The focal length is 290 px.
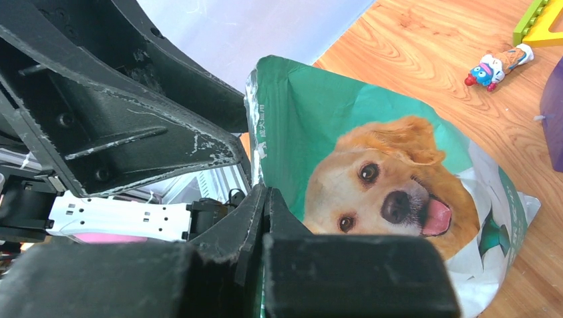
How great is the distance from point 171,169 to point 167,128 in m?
0.022

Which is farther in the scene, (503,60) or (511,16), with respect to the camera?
(511,16)

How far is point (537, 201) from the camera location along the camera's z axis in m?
0.331

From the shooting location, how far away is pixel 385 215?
19.0cm

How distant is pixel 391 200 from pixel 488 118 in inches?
12.37

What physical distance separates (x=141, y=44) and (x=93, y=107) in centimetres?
4.7

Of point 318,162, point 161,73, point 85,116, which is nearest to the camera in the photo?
point 85,116

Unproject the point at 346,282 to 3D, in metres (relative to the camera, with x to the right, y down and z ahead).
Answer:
(0.007, 0.013, 0.031)

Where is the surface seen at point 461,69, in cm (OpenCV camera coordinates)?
(28.3, -14.1, 44.8)

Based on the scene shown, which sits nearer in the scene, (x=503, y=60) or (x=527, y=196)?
(x=527, y=196)

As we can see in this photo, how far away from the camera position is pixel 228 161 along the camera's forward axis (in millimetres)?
133

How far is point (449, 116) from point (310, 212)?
356 millimetres

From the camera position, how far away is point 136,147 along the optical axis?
139 mm

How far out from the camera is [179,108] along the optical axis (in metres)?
0.127

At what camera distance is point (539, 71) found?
0.383 m

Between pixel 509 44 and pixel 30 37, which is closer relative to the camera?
pixel 30 37

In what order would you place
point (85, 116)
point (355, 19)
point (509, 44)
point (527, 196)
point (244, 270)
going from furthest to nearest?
point (355, 19) > point (509, 44) > point (527, 196) > point (85, 116) > point (244, 270)

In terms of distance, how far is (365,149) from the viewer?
0.602 feet

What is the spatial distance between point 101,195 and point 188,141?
6.0 centimetres

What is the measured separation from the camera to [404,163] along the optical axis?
186 mm

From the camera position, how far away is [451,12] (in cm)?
49.4

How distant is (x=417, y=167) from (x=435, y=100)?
0.326m

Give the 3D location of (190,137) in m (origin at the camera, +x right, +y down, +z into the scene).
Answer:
(-0.042, -0.010, 0.130)
